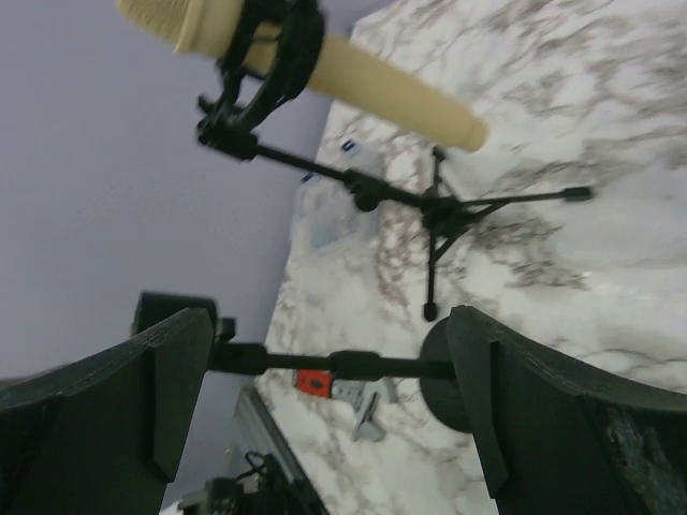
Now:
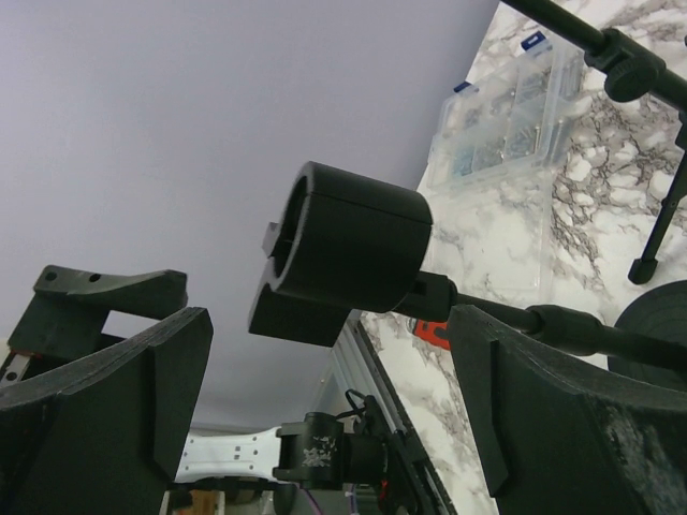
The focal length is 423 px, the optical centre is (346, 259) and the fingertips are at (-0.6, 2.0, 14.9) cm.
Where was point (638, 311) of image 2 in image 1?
[429, 342]
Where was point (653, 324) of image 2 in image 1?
[436, 350]
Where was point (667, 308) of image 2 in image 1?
[441, 337]
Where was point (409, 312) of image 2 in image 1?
[238, 371]
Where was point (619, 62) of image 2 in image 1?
[358, 188]
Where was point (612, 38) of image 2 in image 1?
[350, 175]
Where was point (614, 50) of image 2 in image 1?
[354, 182]
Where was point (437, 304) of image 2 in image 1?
[253, 363]
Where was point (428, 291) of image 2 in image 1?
[246, 355]
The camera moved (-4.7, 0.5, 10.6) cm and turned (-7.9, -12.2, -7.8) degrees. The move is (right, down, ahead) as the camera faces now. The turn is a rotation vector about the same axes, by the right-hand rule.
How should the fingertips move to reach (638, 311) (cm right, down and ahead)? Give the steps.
In image 1: (429, 342)
Lens distortion: small
Without the rotation = (429, 342) rotated by (7.9, 12.2, 7.8) degrees = (516, 303)
Disparity in x = 516 − 638 = -122 px
Pixels from centre = 516 − 346 = 170 px
Depth = (focal length × move right − pixels from centre × move ahead) ÷ disparity = (423 × (-4.7) − 170 × 10.6) ÷ (-122) = (-1988.1 − 1802) ÷ (-122) = -3790.1 ÷ (-122) = 31.1 cm
Right of the camera ≈ 21.8 cm
Down from the camera ≈ 3.9 cm
Offset = (right, down, depth) − fingertips = (21.8, 3.9, 31.1) − (-0.6, 2.0, 14.9) = (22.4, 1.9, 16.2) cm
Between the fingers? no
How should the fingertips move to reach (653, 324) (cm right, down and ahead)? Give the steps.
In image 1: (436, 350)
Lens distortion: small
Without the rotation = (436, 350) rotated by (7.9, 12.2, 7.8) degrees = (522, 313)
Disparity in x = 522 − 653 = -131 px
Pixels from centre = 522 − 346 = 176 px
Depth = (focal length × move right − pixels from centre × move ahead) ÷ disparity = (423 × (-4.7) − 176 × 10.6) ÷ (-131) = (-1988.1 − 1865.6) ÷ (-131) = -3853.7 ÷ (-131) = 29.4 cm
Right of the camera ≈ 21.6 cm
Down from the camera ≈ 4.6 cm
Offset = (right, down, depth) − fingertips = (21.6, 4.6, 29.4) − (-0.6, 2.0, 14.9) = (22.2, 2.6, 14.5) cm
Between the fingers? no
